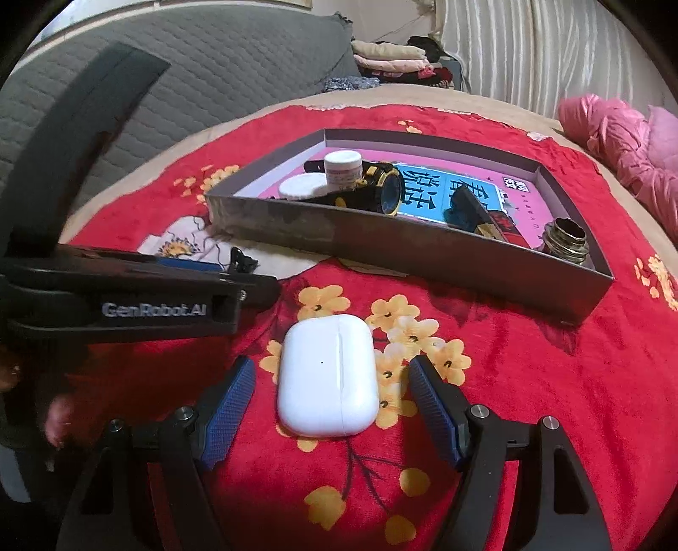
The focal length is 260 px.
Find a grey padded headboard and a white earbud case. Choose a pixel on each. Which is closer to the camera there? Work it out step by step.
Grey padded headboard: pixel (212, 85), depth ≈ 59.8 cm
White earbud case: pixel (329, 377), depth ≈ 10.3 cm
Depths: 10.3 < 59.8
Answer: white earbud case
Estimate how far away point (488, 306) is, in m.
0.131
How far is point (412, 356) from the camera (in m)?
0.119
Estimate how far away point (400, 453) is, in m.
0.088
